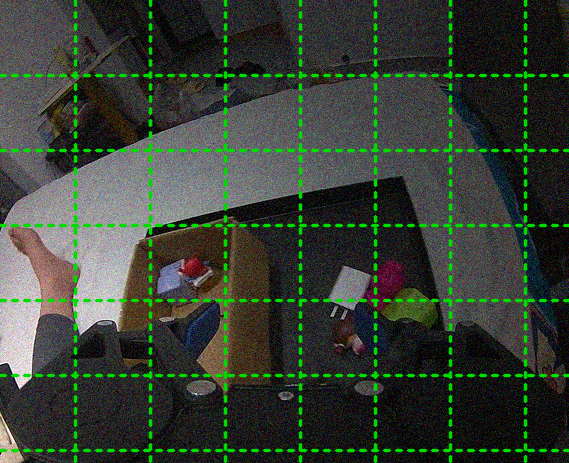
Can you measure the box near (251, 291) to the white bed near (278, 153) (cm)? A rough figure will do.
roughly 29 centimetres
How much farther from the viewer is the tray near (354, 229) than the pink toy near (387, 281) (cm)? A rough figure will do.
Something like 8 centimetres.
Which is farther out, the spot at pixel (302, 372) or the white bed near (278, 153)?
My answer is the white bed near (278, 153).
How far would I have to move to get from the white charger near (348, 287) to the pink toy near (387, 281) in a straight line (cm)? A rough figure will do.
My estimate is 4 centimetres.
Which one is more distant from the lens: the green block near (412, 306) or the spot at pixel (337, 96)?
My answer is the spot at pixel (337, 96).
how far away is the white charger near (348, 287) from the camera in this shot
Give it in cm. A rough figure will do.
About 30 centimetres from the camera.
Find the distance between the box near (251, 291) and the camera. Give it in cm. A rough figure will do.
Approximately 28 centimetres.
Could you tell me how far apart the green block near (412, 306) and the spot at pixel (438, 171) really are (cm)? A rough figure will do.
About 23 centimetres apart.
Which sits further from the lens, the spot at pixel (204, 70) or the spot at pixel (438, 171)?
The spot at pixel (204, 70), I'd say.
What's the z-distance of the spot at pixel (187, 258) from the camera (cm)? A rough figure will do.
The camera is 35 centimetres from the spot at pixel (187, 258).
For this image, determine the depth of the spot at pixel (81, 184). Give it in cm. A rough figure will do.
71 centimetres, roughly.
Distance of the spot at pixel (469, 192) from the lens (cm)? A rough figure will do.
Depth: 34 centimetres.
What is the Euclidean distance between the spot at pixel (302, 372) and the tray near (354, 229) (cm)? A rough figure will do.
It comes to 19 centimetres.
